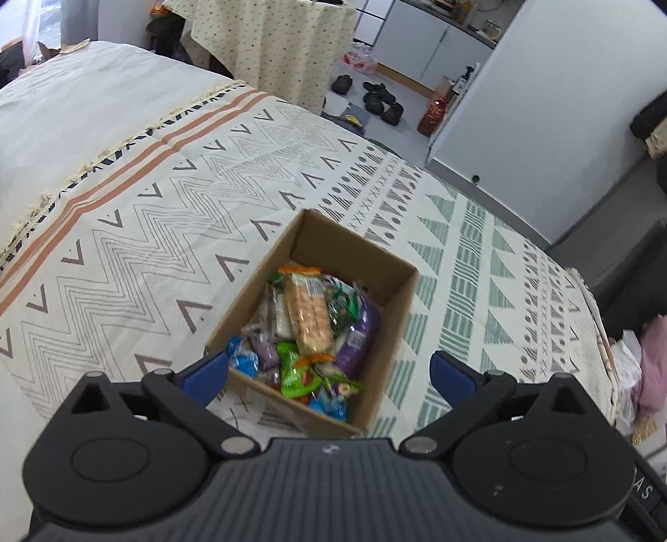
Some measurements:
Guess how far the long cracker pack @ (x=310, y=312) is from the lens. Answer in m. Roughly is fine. Around 0.30 m.
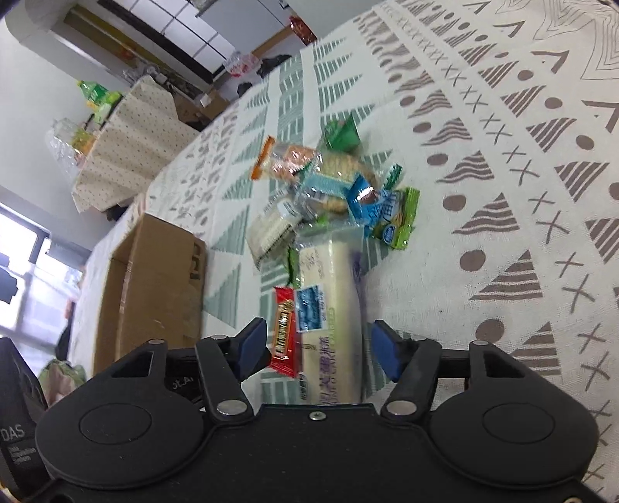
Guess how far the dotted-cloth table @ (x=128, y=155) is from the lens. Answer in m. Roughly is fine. Around 0.78 m.
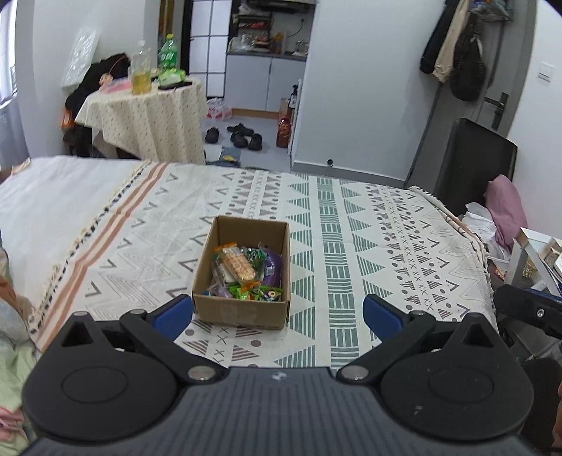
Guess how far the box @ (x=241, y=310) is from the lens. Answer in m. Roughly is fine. Around 0.39 m.
